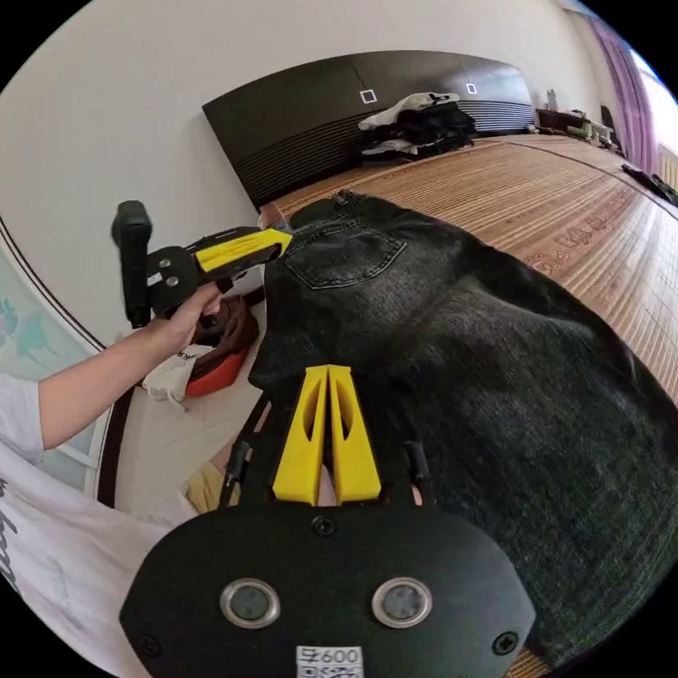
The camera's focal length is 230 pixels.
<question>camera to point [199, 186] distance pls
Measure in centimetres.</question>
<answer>Looks like 101.9 centimetres.</answer>
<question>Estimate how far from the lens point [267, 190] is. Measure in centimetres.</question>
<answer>It's roughly 105.9 centimetres from the lens.</answer>
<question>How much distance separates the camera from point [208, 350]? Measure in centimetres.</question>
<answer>Maybe 124.7 centimetres.</answer>
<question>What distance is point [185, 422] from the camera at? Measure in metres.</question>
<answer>Its depth is about 1.126 metres.</answer>
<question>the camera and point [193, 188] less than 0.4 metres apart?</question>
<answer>no</answer>
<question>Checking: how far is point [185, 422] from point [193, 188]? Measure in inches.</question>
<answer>Estimated: 53.1 inches.</answer>
